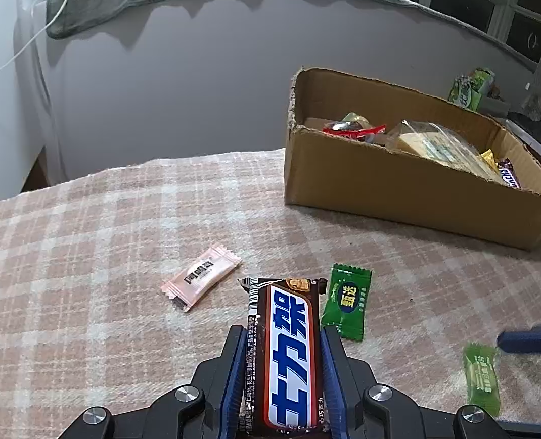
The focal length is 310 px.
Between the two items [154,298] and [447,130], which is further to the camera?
[447,130]

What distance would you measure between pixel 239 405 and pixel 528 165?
0.352 meters

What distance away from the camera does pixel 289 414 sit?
0.085m

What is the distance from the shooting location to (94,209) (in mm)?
215

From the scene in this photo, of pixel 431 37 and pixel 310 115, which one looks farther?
pixel 431 37

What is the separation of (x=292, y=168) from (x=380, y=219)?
82 mm

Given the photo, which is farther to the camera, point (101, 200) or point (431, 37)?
point (431, 37)

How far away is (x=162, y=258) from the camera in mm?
187

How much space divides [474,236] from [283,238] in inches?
6.49

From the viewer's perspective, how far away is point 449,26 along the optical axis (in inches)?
25.09

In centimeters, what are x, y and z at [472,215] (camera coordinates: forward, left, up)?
(20.9, -15.9, 0.7)

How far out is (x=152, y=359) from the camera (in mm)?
138

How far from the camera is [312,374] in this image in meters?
0.097

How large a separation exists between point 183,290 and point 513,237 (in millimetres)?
271

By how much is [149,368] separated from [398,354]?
13.4 cm

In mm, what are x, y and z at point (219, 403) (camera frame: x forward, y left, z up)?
(72, 14, -49)

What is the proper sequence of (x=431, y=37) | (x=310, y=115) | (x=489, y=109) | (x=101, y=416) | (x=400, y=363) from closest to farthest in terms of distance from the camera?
(x=101, y=416), (x=400, y=363), (x=310, y=115), (x=431, y=37), (x=489, y=109)

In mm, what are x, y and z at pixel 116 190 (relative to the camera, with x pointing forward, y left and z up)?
(232, 125, 26)

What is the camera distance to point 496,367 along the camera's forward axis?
5.52 inches

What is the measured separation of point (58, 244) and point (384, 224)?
0.245 metres

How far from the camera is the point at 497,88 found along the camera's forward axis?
0.762 meters

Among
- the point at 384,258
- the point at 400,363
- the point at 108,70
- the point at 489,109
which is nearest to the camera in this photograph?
the point at 400,363

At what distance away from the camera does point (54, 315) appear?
0.148m
